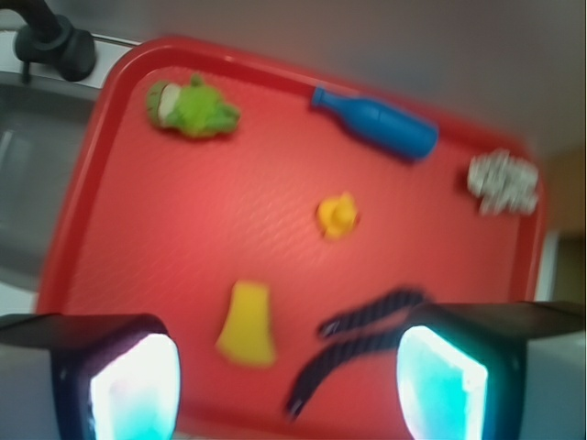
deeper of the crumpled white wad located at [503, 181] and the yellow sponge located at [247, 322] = crumpled white wad
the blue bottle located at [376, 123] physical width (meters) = 0.033
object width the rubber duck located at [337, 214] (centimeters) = 3.2
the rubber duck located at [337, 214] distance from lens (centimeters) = 24.4
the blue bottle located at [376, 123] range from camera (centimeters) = 25.2
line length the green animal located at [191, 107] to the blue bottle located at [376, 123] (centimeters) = 15.2
